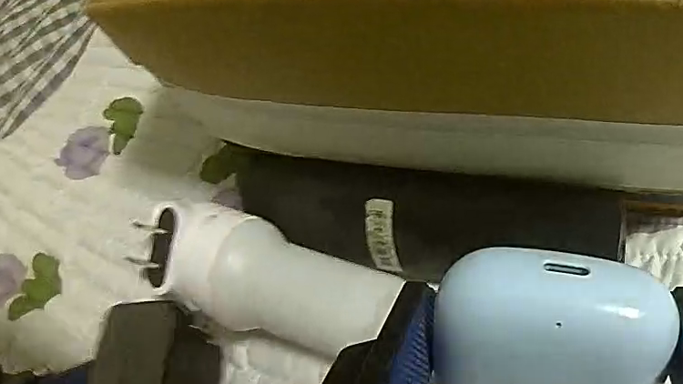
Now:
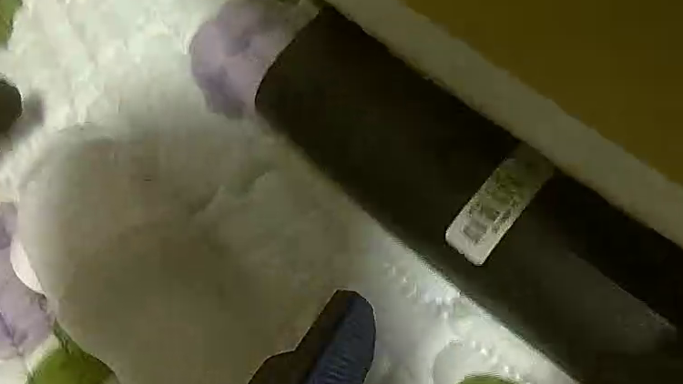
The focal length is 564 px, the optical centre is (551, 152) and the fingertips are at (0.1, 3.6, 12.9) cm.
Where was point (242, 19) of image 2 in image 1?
[229, 203]
